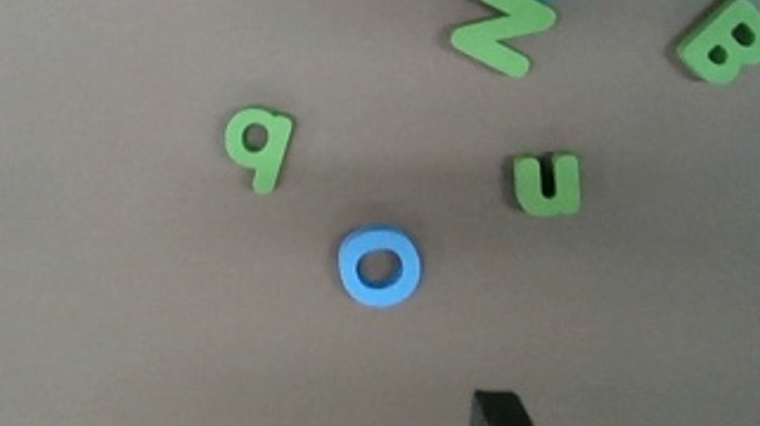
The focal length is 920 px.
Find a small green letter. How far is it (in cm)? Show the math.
Pixel: (261, 157)
Edges: (226, 140), (285, 157)
Size in pixels = √((285 − 226)² + (157 − 140)²) = 61 px
Real size ≈ 2.4 cm
Distance from the camera = focal length × real size / size in pixels = 920 × 2.4 / 61 = 36.2 cm
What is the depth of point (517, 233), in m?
0.370
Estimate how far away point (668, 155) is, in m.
0.362
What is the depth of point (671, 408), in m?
0.383
